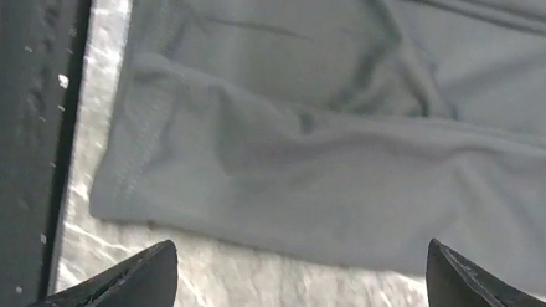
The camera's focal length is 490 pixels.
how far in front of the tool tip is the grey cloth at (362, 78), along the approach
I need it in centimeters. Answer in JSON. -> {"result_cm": 13.9}
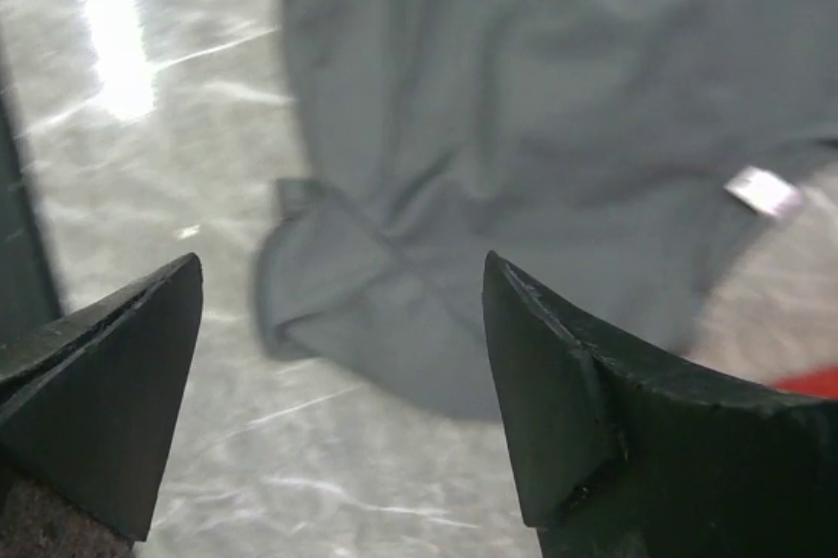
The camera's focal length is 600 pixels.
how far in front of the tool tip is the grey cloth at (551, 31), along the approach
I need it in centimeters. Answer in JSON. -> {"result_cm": 21.6}
